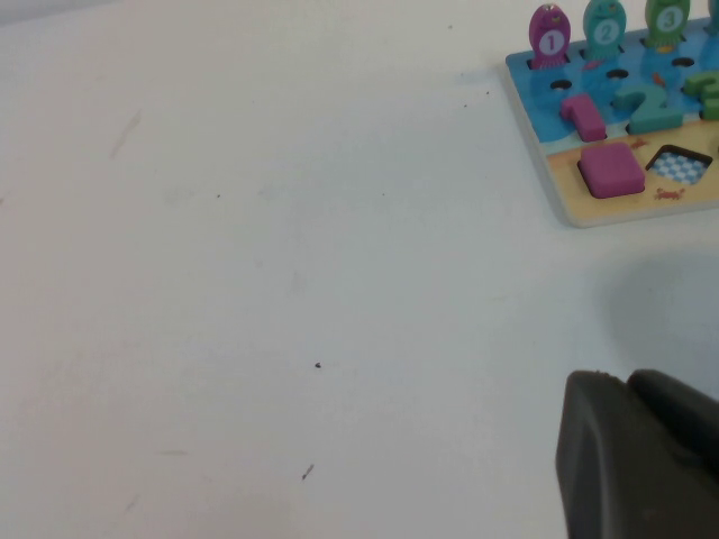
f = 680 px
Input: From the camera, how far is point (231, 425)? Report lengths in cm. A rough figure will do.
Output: 31cm
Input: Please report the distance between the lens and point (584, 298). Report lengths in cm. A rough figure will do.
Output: 33cm
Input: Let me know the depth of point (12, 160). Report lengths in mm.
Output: 505mm
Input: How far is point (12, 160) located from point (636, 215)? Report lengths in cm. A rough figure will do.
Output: 43cm
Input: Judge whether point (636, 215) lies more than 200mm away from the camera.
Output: yes
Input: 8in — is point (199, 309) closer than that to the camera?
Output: no
